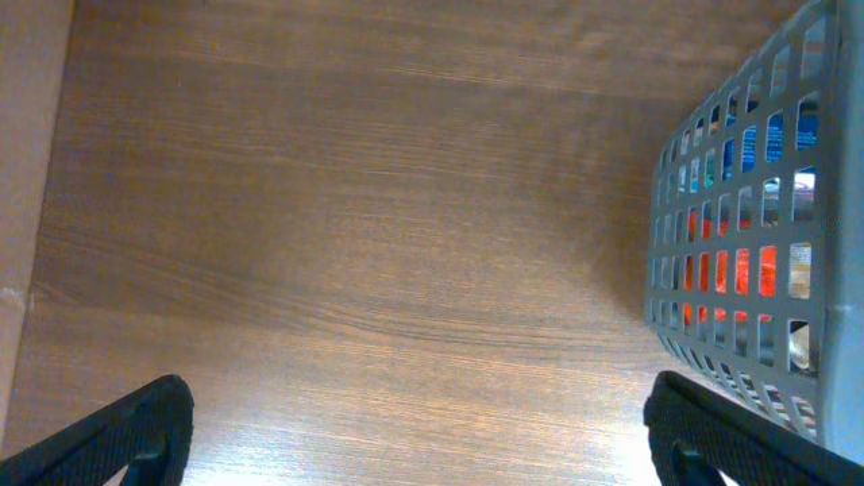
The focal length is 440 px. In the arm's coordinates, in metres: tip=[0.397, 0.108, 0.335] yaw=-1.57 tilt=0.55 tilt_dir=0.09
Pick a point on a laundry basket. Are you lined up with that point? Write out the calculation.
Laundry basket: at (775, 326)
Where the gripper would land: (451, 309)
Gap right in the image ≈ 0.153 m
Gap up in the image ≈ 0.007 m, ignoring height (the point only appears below the landing spot because of the viewpoint)
Image right, in the arm's axes = (cos(yaw), sin(yaw)) = (cos(-1.57), sin(-1.57)) = (0.001, -1.000)
Image up, in the arm's axes = (-sin(yaw), cos(yaw)) = (1.000, 0.001)
Move = gap right * image right + gap up * image up = 0.153 * (0.001, -1.000) + 0.007 * (1.000, 0.001) = (0.007, -0.153) m
New position = tip + move = (0.397, 0.108) + (0.007, -0.153) = (0.404, -0.045) m
Length of the move = sqrt(0.007^2 + (-0.153)^2) = 0.153 m
Lined up (within 0.02 m)? 0.153 >= 0.02, so no
